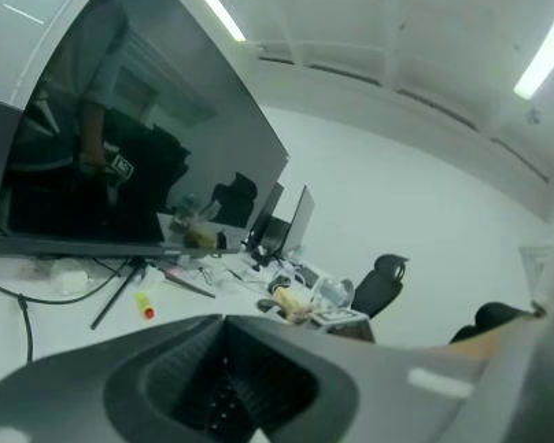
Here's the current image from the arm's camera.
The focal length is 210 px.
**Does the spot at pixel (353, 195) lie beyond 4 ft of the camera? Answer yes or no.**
yes

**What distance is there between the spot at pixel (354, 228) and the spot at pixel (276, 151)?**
I'd say 7.6 ft.

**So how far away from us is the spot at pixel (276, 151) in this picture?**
Somewhere near 1.9 ft.

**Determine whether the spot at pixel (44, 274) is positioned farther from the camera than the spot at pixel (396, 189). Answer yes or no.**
no

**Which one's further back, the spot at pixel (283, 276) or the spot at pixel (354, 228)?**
The spot at pixel (354, 228) is deeper.

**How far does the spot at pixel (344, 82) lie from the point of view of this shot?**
It's about 9.9 ft away.

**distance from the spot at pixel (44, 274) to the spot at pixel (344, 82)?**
I get 13.0 ft.

